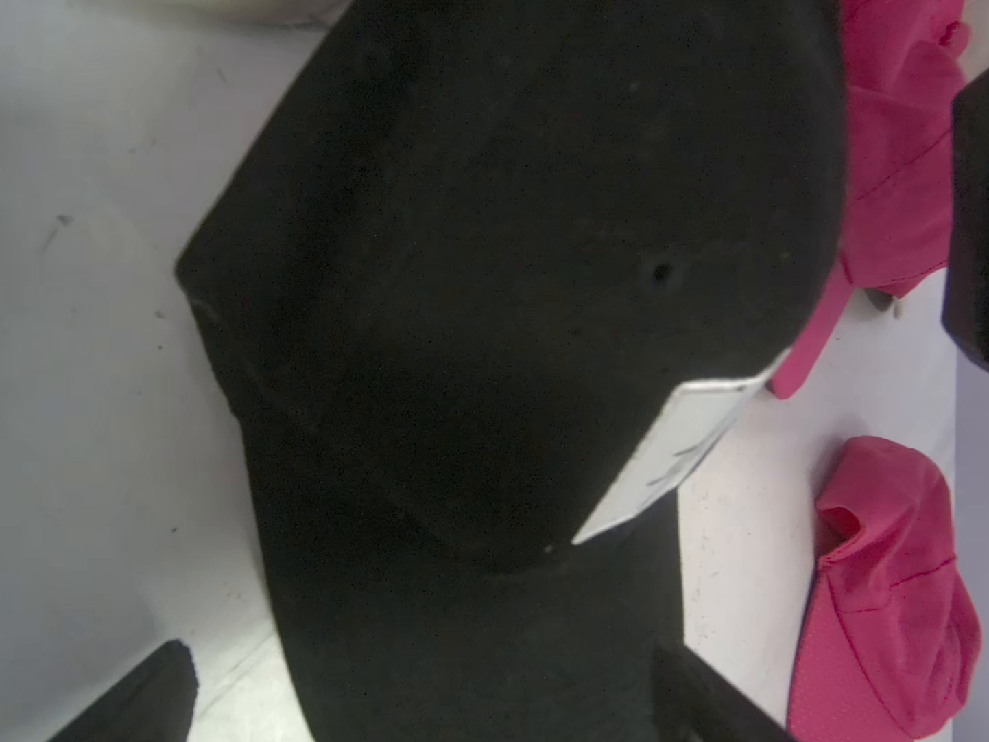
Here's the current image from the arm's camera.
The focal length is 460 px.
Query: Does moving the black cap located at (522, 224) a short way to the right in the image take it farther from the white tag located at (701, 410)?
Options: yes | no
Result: no
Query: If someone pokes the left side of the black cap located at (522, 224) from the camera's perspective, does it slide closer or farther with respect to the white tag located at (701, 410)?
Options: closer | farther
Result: closer
